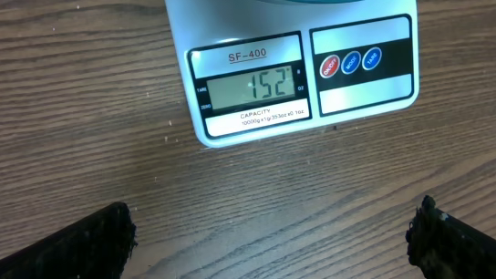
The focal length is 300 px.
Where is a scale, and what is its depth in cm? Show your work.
Position in the image: (294, 67)
Edges: (177, 51), (415, 3)
Apparent size = √((415 − 177)² + (51 − 3)²) = 243 px
True size ≈ 15.2 cm
Depth = focal length × true size ÷ apparent size = 300 × 15.2 ÷ 243 = 18.8 cm
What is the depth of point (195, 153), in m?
0.199
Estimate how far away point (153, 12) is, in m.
0.185
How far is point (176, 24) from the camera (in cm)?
16.8
